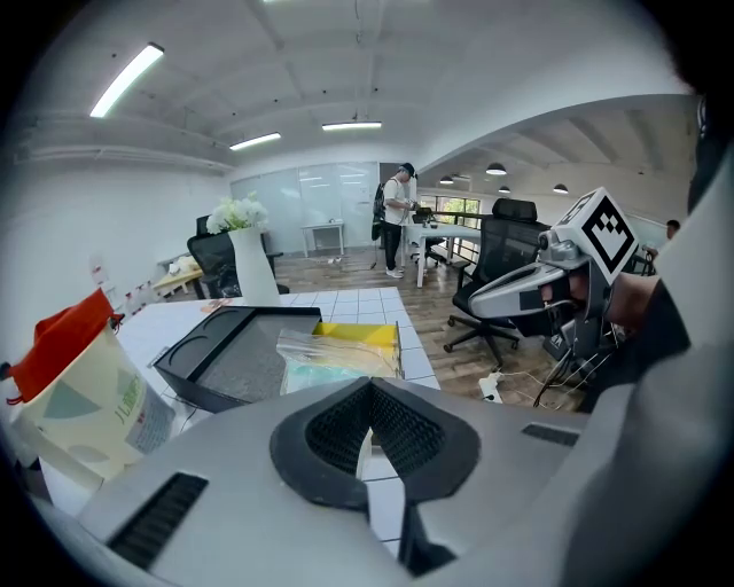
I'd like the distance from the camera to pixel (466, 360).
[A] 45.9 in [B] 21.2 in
A
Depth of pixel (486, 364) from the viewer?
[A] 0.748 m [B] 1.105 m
B
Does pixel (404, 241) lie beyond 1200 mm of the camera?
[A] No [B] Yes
B
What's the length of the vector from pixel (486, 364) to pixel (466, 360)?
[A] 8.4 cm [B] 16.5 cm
B
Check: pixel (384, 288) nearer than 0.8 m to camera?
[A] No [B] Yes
B
